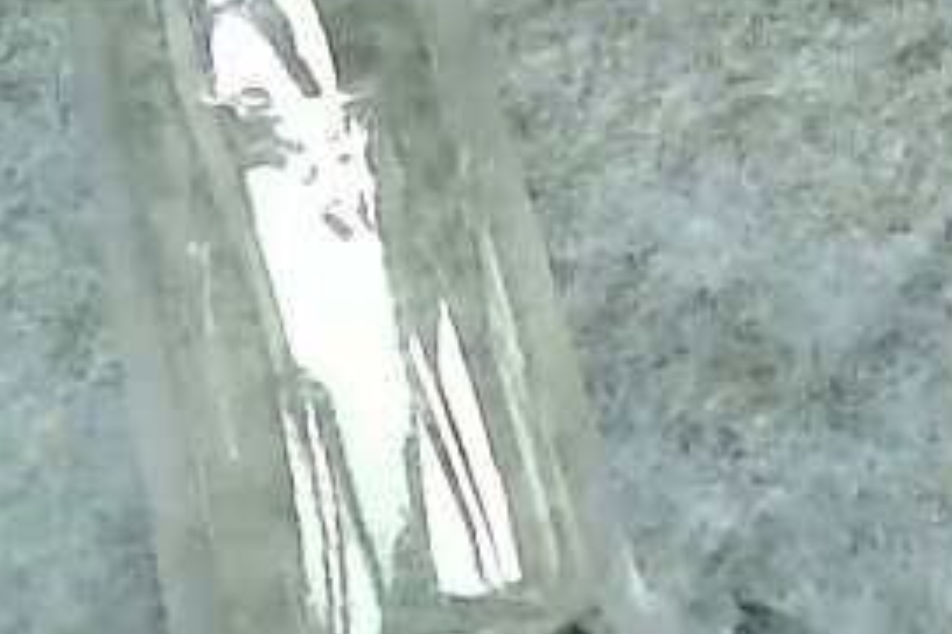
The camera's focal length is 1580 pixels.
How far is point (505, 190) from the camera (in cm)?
18.5
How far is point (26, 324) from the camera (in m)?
0.18
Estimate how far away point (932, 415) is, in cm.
17.1
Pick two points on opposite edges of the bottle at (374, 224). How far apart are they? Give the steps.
Physical span ≈ 4.9 cm
Endpoints: (109, 271), (526, 198)
Apparent span = √((526 − 109)² + (271 − 198)²) = 423 px
